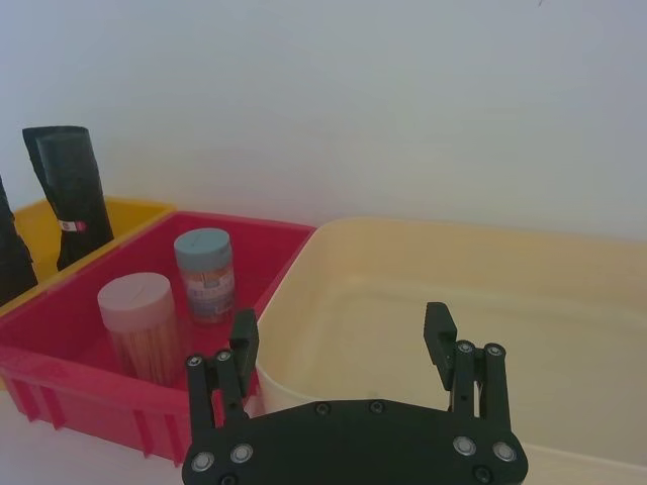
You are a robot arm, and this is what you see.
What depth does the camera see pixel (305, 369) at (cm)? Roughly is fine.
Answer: 33 centimetres
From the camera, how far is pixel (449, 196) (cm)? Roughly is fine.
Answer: 40 centimetres
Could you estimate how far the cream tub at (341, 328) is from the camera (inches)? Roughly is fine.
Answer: 15 inches
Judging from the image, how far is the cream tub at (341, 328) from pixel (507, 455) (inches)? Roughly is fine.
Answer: 11 inches
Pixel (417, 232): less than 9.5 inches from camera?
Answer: nope
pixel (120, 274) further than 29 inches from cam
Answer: nope
